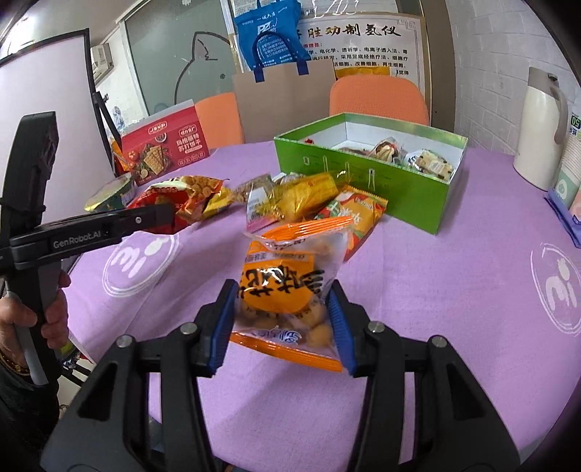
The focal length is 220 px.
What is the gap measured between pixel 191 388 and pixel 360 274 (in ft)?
0.601

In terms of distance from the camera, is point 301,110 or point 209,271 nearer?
point 209,271

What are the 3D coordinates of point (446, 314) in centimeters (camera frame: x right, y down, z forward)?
(14.3, 7.5, 14.3)

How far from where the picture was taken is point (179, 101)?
118.6cm

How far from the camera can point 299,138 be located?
1.270ft

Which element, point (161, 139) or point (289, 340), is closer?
point (289, 340)

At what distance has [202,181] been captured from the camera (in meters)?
0.218

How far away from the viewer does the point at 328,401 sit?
0.392 ft

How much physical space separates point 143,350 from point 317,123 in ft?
1.438

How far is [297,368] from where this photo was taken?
0.473 feet

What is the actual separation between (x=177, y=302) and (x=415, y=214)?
0.282 metres

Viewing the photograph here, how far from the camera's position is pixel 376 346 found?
0.222ft

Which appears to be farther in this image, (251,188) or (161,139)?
(161,139)

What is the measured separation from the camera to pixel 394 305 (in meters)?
0.167

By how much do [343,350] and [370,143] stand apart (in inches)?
18.00

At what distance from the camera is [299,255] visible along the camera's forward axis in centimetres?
11.2

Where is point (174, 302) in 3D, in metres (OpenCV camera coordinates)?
(-0.114, 0.080, 0.212)
